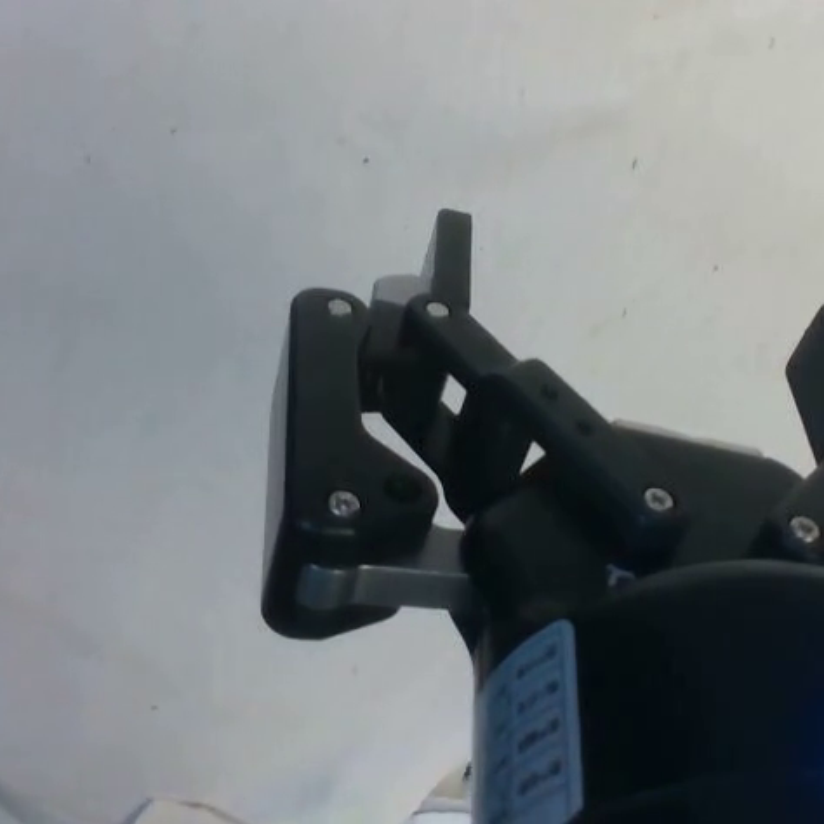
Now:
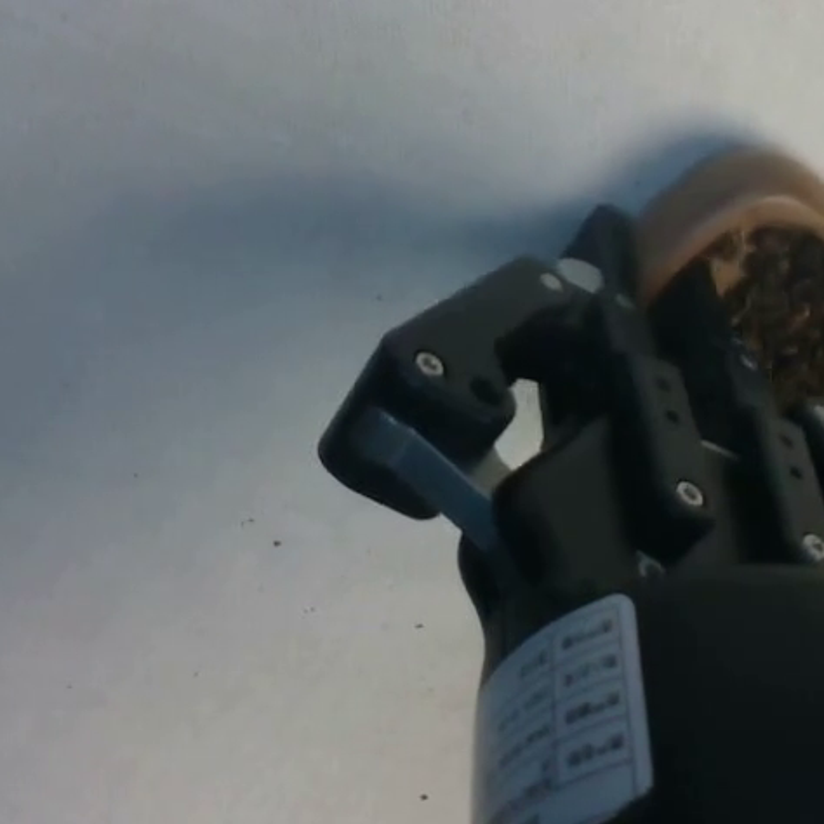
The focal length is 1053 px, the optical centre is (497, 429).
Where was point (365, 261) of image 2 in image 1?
out of view
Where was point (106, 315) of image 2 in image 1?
out of view
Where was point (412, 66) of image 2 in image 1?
out of view
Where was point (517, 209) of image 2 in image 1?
out of view
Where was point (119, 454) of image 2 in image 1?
[243, 85]
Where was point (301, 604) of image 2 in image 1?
[396, 221]
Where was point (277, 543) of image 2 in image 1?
[365, 160]
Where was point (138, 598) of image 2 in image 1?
[283, 226]
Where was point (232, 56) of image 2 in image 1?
out of view
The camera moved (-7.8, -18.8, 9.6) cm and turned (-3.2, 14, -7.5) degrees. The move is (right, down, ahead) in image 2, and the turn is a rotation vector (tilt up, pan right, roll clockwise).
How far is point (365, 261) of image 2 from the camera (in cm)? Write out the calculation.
In image 1: out of view, so can't triangulate
Estimated depth ≈ 25.8 cm
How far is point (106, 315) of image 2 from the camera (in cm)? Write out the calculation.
In image 1: out of view, so can't triangulate
Estimated depth ≈ 26.0 cm
